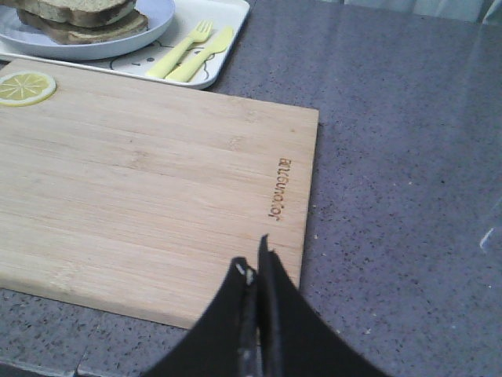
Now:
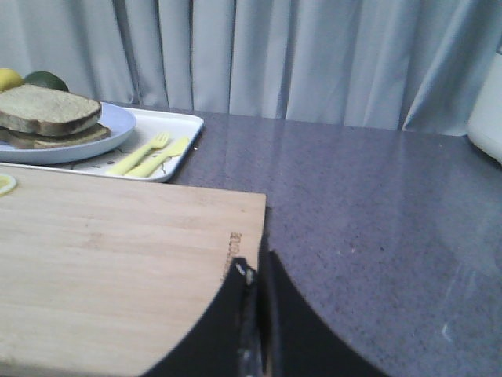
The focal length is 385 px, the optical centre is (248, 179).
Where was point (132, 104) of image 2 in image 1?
out of view
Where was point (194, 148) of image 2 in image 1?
[240, 43]
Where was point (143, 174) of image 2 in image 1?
[185, 77]
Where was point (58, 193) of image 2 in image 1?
[98, 100]
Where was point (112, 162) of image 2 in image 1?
[152, 60]
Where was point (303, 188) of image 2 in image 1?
[360, 101]
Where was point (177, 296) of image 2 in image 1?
[225, 231]
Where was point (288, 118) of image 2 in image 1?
[347, 3]
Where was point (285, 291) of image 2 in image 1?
on the gripper
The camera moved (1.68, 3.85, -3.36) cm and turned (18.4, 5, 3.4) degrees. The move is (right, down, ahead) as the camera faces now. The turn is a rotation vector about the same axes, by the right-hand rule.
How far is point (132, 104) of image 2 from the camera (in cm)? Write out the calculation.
In image 1: out of view, so can't triangulate
Depth by eye ≈ 76.3 cm
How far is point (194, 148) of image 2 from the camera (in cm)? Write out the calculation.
In image 1: (240, 43)
Lens distortion: small
Without the rotation = (240, 43) rotated by (-18.4, -5, -3.4) degrees = (203, 173)
Parallax in y = 173 - 148 = 25 px
Pixels from centre = 173 - 179 = -6 px
Depth = (focal length · move down - pixels from centre · move ahead) / parallax = (385 · 3.85 - (-6) · (-3.36)) / 25 = (1482.25 - 20.16) / 25 = 1462.09 / 25 = 58.5 cm
